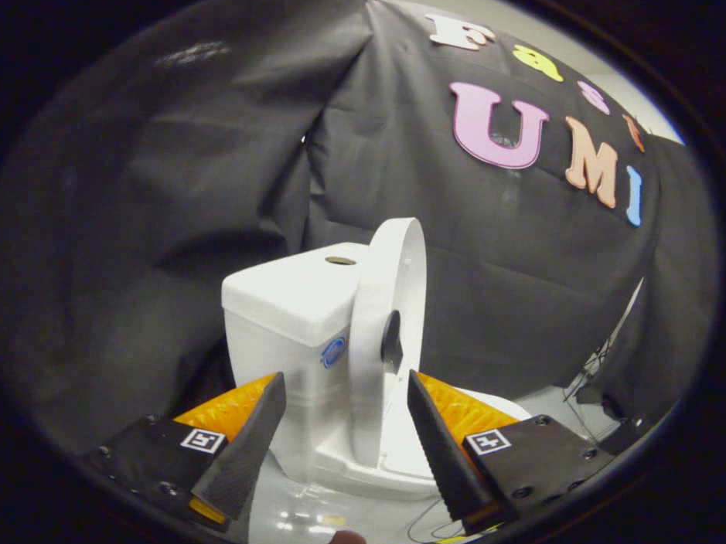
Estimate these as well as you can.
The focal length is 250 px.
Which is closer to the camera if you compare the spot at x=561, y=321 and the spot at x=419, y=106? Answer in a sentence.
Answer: Looking at the spot at x=561, y=321 and the spot at x=419, y=106, what sits nearer the lens is the spot at x=419, y=106.
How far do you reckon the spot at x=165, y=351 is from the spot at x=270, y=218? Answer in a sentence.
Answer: The estimated distance from the spot at x=270, y=218 to the spot at x=165, y=351 is 33.5 cm.
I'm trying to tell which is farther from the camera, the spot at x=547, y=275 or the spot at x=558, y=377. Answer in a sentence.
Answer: Between the spot at x=558, y=377 and the spot at x=547, y=275, the one that lies farther from the camera is the spot at x=558, y=377.
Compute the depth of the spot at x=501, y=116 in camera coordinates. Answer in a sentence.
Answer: Measured from the camera, the spot at x=501, y=116 is 50.3 cm away.
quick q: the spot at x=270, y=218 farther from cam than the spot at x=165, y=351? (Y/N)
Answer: Y
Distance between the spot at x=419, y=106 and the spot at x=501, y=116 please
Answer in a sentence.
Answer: A straight line from the spot at x=419, y=106 to the spot at x=501, y=116 would be 24.1 cm long.
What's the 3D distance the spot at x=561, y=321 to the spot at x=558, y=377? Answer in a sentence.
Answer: The spot at x=558, y=377 lies at a distance from the spot at x=561, y=321 of about 36.1 cm.
